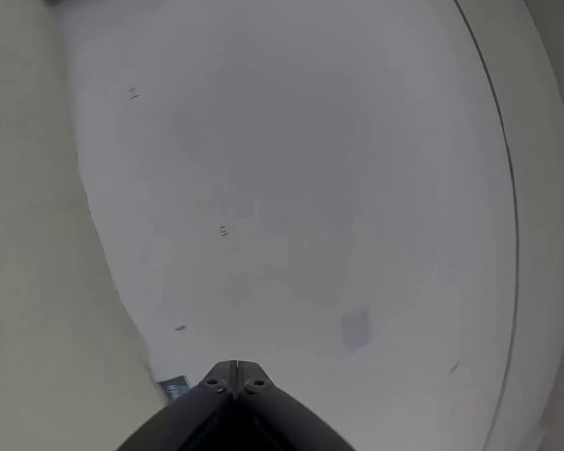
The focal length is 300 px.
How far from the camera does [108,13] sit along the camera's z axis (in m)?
0.908

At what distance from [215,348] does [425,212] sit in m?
1.300

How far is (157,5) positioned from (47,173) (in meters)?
0.954

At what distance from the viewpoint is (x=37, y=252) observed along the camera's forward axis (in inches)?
17.33

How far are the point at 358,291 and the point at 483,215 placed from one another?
117.2cm

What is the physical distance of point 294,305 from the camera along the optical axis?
130.9 centimetres

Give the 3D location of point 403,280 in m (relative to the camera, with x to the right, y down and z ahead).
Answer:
(0.669, 0.291, 1.534)

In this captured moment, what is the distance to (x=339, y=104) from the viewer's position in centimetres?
131.8

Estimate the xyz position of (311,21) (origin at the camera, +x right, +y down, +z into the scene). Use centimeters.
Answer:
(17.7, -100.2, 124.3)

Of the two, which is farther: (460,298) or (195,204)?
(460,298)

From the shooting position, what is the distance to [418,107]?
150.1 centimetres

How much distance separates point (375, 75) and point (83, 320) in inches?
63.89

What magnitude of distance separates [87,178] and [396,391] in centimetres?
204.6

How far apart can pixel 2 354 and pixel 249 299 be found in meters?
1.015

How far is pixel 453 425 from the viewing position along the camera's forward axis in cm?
199.8

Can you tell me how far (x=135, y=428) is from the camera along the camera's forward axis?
0.698 metres

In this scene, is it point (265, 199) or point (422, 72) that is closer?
point (265, 199)

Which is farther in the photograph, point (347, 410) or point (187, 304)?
point (347, 410)

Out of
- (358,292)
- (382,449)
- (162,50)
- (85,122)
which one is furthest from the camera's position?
(382,449)

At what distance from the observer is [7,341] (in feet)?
0.894

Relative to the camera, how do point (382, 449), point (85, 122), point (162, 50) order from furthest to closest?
point (382, 449) → point (162, 50) → point (85, 122)

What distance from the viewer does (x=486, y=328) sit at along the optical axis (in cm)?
197.3

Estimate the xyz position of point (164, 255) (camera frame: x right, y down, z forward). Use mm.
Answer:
(-455, 116, 1085)
